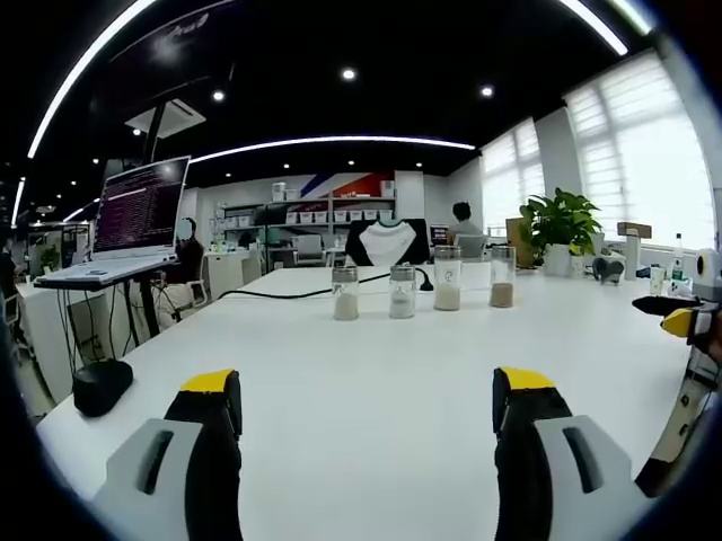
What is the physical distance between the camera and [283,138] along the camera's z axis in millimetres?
3701

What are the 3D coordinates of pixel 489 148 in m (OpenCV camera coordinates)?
(2.169, -2.175, 3.480)

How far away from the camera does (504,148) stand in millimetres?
3023

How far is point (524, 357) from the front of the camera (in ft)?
0.74

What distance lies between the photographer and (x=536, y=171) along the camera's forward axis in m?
2.41

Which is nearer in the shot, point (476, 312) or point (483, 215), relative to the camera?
point (476, 312)

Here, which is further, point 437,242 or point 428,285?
point 437,242

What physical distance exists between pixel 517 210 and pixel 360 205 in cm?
327.1

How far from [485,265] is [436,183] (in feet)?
15.28

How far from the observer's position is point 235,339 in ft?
0.98

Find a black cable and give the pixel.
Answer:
(281, 295)

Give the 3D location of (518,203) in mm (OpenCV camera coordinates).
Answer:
(2236, -976, 2940)

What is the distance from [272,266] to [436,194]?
406.5cm

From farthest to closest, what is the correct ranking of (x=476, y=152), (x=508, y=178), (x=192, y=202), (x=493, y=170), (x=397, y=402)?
(x=192, y=202)
(x=476, y=152)
(x=493, y=170)
(x=508, y=178)
(x=397, y=402)

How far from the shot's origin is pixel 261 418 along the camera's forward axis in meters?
0.15

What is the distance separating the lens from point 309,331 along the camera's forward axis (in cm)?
34.8

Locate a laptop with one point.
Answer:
(125,225)

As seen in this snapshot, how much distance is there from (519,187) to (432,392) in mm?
3693

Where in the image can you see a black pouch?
(102, 386)

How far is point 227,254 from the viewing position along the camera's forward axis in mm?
3006
